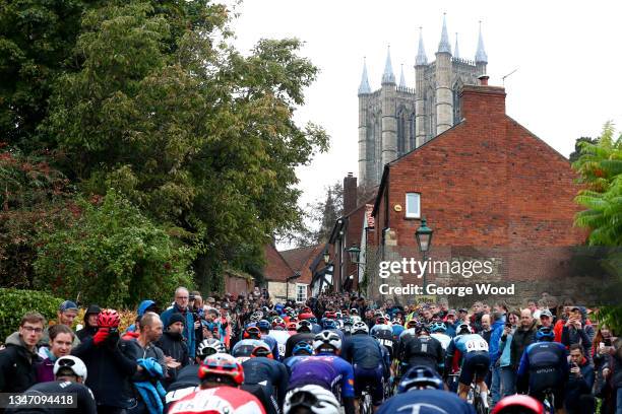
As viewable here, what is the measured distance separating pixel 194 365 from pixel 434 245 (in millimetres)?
30345

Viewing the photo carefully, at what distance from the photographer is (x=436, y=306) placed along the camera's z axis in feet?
82.1

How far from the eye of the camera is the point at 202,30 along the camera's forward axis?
33.7 metres

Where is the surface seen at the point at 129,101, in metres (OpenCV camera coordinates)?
(-5.71, -3.31, 29.02)

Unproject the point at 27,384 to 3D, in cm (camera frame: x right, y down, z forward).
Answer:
(-278, 174, 904)

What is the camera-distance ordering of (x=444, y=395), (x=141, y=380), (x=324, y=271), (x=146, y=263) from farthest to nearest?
(x=324, y=271) → (x=146, y=263) → (x=141, y=380) → (x=444, y=395)

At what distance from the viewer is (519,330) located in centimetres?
1562

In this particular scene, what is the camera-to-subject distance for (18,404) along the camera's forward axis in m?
7.13

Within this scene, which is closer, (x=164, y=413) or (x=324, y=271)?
(x=164, y=413)

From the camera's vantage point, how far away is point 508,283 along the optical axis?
32344 millimetres

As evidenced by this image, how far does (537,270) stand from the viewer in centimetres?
3419

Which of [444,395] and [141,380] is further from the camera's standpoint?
[141,380]

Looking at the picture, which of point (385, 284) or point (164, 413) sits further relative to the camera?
point (385, 284)

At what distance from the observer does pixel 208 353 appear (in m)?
10.4

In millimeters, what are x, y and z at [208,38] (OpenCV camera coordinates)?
(-3743, -6201, 33781)

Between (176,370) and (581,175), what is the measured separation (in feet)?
33.3

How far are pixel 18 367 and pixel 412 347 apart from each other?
304 inches

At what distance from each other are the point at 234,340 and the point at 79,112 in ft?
30.9

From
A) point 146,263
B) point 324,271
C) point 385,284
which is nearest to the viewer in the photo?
point 146,263

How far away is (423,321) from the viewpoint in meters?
22.1

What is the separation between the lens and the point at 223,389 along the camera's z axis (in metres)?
6.67

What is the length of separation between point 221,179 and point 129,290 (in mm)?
9366

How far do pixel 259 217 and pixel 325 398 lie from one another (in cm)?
3163
